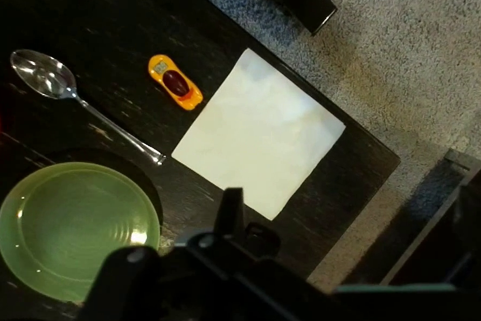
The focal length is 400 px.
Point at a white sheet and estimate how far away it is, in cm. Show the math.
Location: (260, 135)
Endpoints: (222, 188), (297, 86)
Size in pixels = √((297 - 222)² + (188 - 86)²) = 127 px
Real size ≈ 16.4 cm
Distance = focal length · real size / size in pixels = 400 · 16.4 / 127 = 51.7 cm
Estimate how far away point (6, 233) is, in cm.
48.1
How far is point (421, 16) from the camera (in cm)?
91.3
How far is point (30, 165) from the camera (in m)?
0.474
